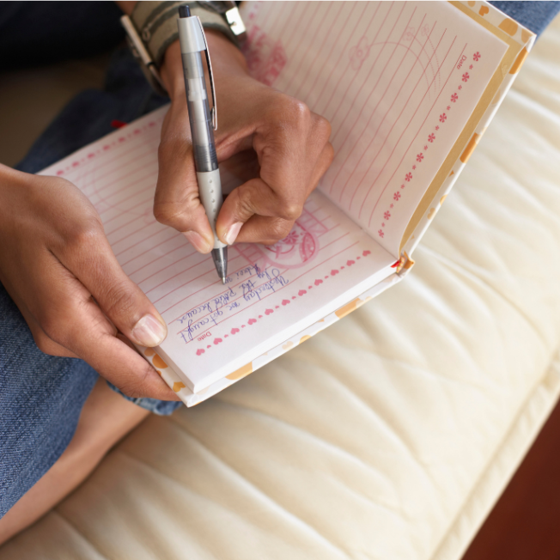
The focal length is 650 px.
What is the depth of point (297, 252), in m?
0.321
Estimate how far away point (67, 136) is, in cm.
43.0
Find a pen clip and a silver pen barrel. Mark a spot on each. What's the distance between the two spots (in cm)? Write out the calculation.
Pen clip: pixel (210, 75), depth ≈ 28.8 cm
Silver pen barrel: pixel (203, 127), depth ≈ 28.8 cm
Offset across the image ≈ 2.4 cm
Depth offset = 28.8 − 28.8 = 0.0 cm
Total distance = √(offset across the image² + depth offset²) = √(2.4² + 0.0²) = 2.4 cm
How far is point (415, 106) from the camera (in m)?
0.301
